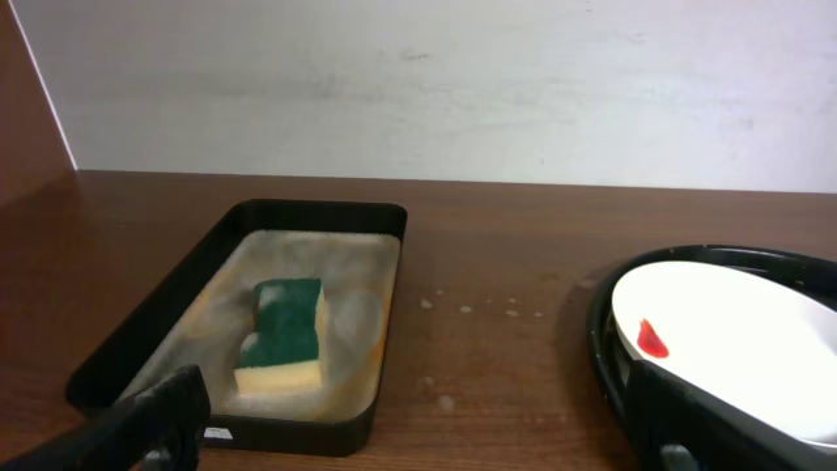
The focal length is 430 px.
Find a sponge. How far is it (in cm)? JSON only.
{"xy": [277, 366], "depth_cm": 28.1}
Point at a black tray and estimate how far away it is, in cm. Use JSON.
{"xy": [100, 380], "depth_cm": 26.9}
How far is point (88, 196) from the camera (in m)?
0.56
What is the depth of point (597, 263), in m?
0.44
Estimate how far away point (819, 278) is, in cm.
40.0
